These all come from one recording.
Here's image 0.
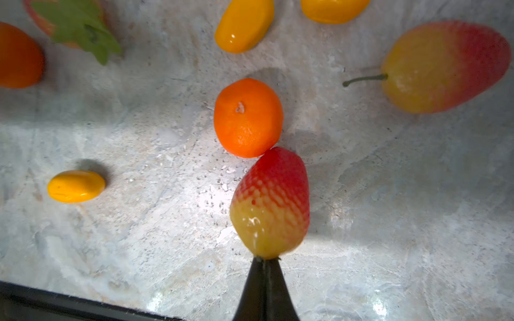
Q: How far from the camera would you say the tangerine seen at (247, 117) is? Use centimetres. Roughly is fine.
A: I'd estimate 10 centimetres.
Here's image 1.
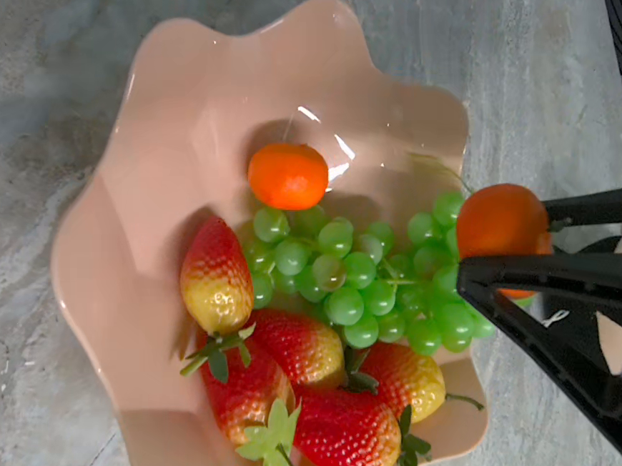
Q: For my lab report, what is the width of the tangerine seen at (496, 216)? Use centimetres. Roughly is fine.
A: It measures about 3 centimetres.
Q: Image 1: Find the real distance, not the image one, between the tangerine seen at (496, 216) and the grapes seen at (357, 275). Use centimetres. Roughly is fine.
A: 9 centimetres
